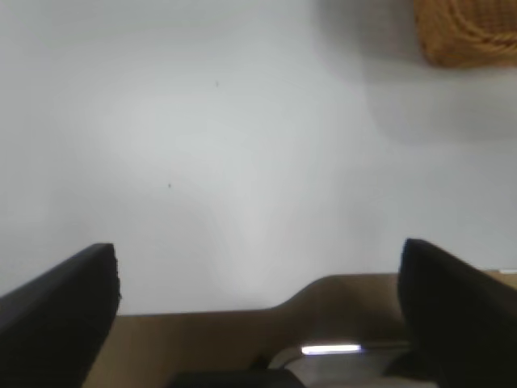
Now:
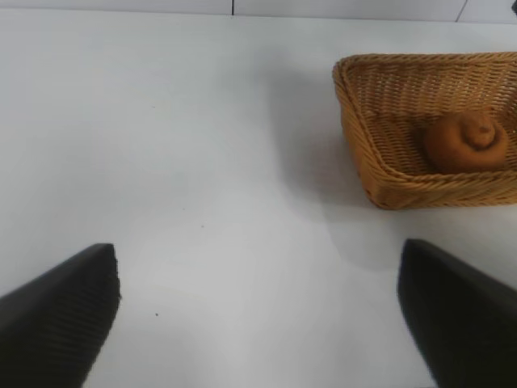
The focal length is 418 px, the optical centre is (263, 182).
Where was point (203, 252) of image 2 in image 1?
[218, 116]
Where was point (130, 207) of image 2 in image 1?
[129, 55]
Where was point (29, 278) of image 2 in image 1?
[24, 139]
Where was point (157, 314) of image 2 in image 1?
[169, 185]
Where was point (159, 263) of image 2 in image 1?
[168, 128]
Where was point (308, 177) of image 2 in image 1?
[349, 20]
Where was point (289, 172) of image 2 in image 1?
[325, 13]
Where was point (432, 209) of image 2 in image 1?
[498, 69]
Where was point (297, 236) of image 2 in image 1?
[329, 100]
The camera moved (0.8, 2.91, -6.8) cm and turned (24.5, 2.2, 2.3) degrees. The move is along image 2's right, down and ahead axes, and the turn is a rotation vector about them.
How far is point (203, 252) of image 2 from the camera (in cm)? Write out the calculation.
Match in image 1: (218, 116)
Lens distortion: small
Corrected for the turn = (218, 116) rotated by (-24.5, -2.2, -2.3) degrees = (201, 301)
Disparity in y = 301 - 252 = 49 px
Pixels from centre = 301 - 182 = 119 px
Depth = (focal length * move down - pixels from centre * move ahead) / disparity = (418 * 2.91 - 119 * (-6.8)) / 49 = (1216.38 - (-809.2)) / 49 = 2025.58 / 49 = 41.3 cm
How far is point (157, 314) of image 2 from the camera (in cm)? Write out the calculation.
Match in image 1: (169, 185)
Lens distortion: small
Corrected for the turn = (169, 185) rotated by (-24.5, -2.2, -2.3) degrees = (145, 382)
Disparity in y = 382 - 314 = 68 px
Pixels from centre = 382 - 182 = 200 px
Depth = (focal length * move down - pixels from centre * move ahead) / disparity = (418 * 2.91 - 200 * (-6.8)) / 68 = (1216.38 - (-1360)) / 68 = 2576.38 / 68 = 37.9 cm
